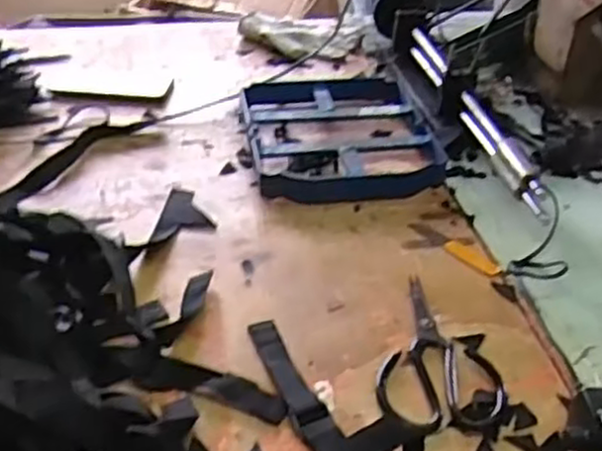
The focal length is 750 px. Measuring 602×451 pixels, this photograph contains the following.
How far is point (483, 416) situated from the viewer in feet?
1.95

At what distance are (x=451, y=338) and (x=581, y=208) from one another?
282 mm

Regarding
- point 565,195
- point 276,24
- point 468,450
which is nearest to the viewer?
point 468,450

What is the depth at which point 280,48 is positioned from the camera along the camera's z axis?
1127 mm

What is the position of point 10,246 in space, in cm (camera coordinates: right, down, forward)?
(-22.5, 1.7, 58.5)

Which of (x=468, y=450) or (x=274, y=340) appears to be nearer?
(x=468, y=450)

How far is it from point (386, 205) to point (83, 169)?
1.163 feet

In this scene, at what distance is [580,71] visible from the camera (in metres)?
1.00

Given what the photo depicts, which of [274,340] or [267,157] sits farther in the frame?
[267,157]

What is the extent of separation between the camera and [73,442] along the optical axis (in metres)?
0.48

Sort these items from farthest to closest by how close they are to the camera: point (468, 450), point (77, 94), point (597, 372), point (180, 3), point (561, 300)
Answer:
point (180, 3) → point (77, 94) → point (561, 300) → point (597, 372) → point (468, 450)

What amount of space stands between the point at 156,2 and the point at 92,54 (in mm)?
1196

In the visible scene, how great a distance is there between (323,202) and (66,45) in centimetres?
57.0

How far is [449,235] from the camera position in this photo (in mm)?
791

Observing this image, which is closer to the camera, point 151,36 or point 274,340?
point 274,340

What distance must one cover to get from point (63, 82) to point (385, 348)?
2.107ft

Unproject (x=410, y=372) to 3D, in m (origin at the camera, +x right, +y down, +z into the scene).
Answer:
(0.093, 0.125, 0.633)

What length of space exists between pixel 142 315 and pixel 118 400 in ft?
0.34

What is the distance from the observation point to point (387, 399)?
61.3 cm

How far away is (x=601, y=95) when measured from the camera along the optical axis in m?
1.05

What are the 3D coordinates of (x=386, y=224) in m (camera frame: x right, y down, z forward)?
(0.093, -0.002, 0.811)

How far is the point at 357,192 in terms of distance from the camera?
85.1cm

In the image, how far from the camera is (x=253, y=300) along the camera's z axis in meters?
0.71
